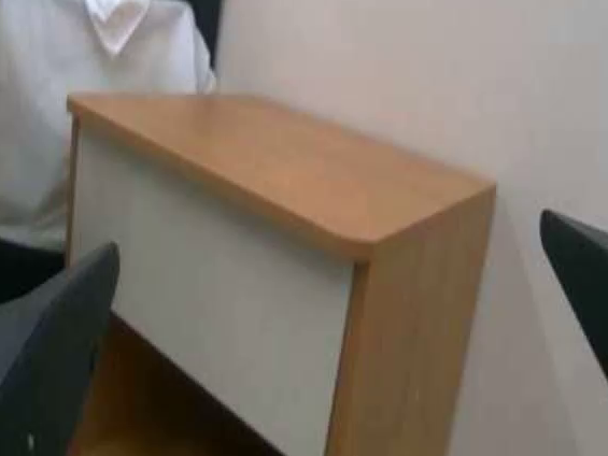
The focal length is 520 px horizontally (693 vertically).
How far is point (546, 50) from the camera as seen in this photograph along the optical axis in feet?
1.93

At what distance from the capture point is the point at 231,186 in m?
0.43

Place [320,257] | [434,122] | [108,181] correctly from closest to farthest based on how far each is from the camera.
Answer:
[320,257]
[108,181]
[434,122]

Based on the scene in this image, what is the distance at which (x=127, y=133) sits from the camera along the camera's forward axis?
498 millimetres

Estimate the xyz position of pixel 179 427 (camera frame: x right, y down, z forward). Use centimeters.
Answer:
(-18.3, 21.9, 77.3)

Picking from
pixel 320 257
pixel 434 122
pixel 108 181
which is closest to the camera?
pixel 320 257

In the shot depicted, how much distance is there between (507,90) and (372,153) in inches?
6.56

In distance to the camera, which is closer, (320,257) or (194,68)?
(320,257)

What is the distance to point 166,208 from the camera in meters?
0.49

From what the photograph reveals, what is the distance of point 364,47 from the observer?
2.355 feet

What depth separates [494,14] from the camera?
2.020 ft

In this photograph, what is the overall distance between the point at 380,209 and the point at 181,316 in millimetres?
207

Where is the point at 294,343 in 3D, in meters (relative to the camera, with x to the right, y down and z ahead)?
(-0.008, 0.070, 0.432)

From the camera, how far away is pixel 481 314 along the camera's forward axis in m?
0.67

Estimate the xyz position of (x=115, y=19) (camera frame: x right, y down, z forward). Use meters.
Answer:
(-0.245, -0.204, 0.665)

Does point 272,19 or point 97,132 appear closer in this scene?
point 97,132

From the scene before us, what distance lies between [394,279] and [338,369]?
0.07 metres

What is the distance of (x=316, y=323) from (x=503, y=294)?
33.2 centimetres

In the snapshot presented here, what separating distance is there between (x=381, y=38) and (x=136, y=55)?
340 millimetres

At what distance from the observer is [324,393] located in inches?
16.60

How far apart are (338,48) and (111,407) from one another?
48.8 cm

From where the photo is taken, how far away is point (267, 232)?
0.43 metres

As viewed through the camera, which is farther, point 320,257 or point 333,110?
point 333,110
